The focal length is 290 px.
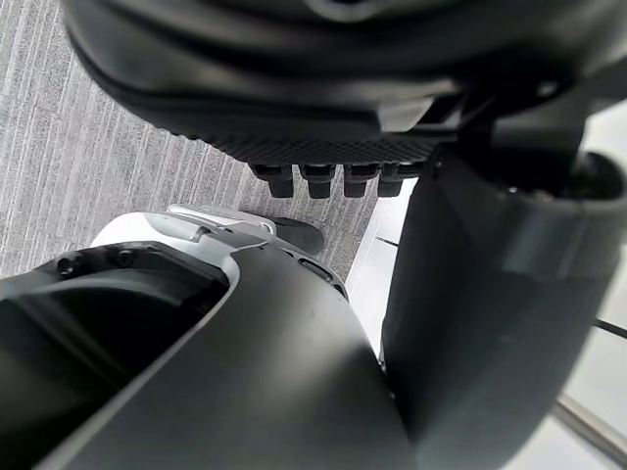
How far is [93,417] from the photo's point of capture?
4.0 centimetres

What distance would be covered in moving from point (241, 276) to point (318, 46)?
5.7 cm

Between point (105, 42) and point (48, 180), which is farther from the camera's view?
point (48, 180)

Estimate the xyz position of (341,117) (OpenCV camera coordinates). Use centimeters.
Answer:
(0.2, -2.5, 5.6)

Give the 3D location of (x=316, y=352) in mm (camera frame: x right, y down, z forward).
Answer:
(-3, 24, 68)

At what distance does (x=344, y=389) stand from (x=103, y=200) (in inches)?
28.19

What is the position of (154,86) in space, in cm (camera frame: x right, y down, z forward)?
(-3.1, -2.9, 5.2)

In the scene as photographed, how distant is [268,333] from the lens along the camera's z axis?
65mm

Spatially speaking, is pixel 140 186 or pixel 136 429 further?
pixel 140 186

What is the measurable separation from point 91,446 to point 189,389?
0.014 meters

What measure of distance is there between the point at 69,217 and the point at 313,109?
0.768m

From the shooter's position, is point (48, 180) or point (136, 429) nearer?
point (136, 429)

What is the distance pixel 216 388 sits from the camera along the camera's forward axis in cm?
5.0

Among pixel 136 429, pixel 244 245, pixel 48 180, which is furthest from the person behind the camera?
pixel 48 180

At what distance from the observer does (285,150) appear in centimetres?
7.5

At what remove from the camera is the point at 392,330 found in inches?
2.77

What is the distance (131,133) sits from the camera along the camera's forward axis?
0.560 meters

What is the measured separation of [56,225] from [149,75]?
0.776 meters

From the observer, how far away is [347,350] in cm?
7.4

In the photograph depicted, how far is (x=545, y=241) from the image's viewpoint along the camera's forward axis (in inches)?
1.65

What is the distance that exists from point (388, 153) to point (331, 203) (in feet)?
1.909

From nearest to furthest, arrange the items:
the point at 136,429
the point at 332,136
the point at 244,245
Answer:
1. the point at 136,429
2. the point at 332,136
3. the point at 244,245

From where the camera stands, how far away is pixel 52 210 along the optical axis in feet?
1.946
